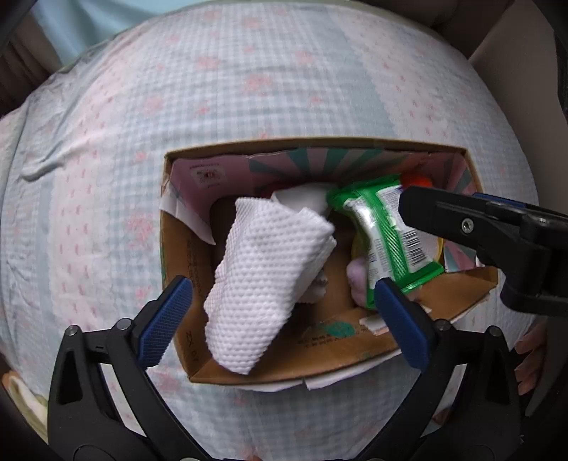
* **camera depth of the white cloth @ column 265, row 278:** 11.4 centimeters
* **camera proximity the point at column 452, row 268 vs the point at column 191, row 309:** the point at column 191, row 309
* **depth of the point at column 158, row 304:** 8.6 centimeters
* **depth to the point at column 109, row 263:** 21.5 centimeters
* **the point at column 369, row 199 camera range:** 17.4 centimeters
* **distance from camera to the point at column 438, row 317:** 14.3 centimeters
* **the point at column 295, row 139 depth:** 16.0 centimeters
